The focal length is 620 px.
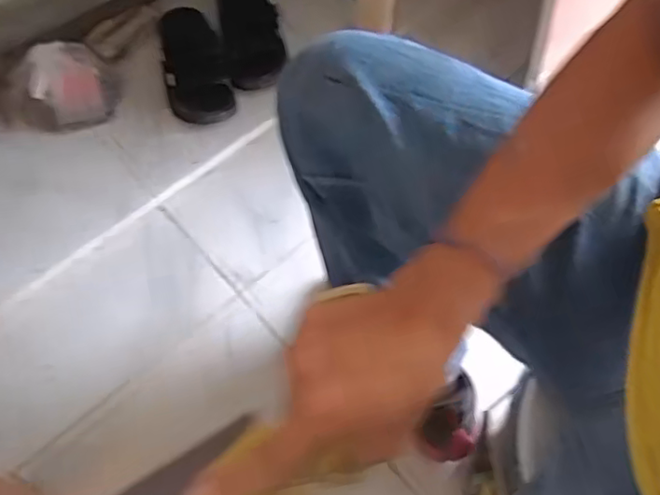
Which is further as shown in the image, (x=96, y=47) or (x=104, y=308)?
(x=96, y=47)

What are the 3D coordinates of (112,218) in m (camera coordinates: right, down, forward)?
(-0.324, -0.046, 0.898)

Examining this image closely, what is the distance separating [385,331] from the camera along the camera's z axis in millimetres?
357

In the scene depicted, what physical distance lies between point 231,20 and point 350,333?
788mm

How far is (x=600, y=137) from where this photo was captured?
0.374m

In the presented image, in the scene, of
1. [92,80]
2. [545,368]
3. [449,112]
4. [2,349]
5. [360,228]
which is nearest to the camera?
[545,368]

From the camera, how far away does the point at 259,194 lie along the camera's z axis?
0.922 m

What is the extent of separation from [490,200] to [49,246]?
0.706m

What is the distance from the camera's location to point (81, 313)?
2.825 ft

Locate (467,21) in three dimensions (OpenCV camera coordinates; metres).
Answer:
(0.260, -0.432, 1.151)

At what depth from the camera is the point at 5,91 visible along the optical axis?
0.948 metres

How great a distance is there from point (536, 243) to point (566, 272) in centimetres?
9.6

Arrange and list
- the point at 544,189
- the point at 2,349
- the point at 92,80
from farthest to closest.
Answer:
the point at 92,80 → the point at 2,349 → the point at 544,189

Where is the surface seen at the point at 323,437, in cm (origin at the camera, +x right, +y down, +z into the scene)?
(-0.4, 10.2, 34.5)

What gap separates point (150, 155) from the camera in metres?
0.933

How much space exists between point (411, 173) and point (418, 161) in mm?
12

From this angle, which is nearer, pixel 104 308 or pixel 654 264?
pixel 654 264

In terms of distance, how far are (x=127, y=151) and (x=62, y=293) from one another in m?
0.234

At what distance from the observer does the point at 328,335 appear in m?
0.361

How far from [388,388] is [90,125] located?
2.548 feet

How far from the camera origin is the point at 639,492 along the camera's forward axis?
1.235ft

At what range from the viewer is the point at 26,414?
2.605ft
